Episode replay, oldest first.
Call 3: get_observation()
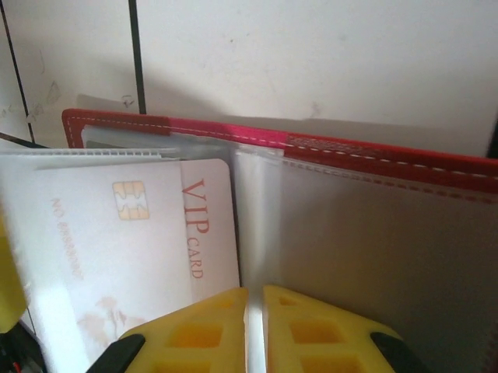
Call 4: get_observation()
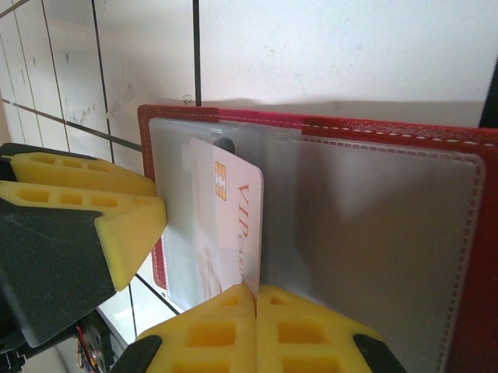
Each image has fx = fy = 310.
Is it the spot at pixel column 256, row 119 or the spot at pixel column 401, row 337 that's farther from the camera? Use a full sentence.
Of the spot at pixel column 256, row 119 and the spot at pixel column 401, row 337, the one farther from the camera is the spot at pixel column 256, row 119.
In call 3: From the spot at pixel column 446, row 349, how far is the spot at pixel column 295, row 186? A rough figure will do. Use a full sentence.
The distance separating the spot at pixel column 446, row 349 and the spot at pixel column 295, row 186 is roughly 5cm.
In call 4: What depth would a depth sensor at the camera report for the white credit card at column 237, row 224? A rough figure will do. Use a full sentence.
The camera's distance to the white credit card at column 237, row 224 comes out to 9cm.
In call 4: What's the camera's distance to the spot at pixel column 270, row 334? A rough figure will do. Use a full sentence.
Relative to the camera, the spot at pixel column 270, row 334 sits at a depth of 6cm.
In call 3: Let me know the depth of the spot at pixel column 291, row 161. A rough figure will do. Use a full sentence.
The camera is separated from the spot at pixel column 291, row 161 by 8cm.
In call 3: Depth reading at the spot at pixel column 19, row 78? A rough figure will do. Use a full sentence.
The spot at pixel column 19, row 78 is at a depth of 16cm.
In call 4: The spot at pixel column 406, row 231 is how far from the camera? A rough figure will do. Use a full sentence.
The spot at pixel column 406, row 231 is at a depth of 7cm.
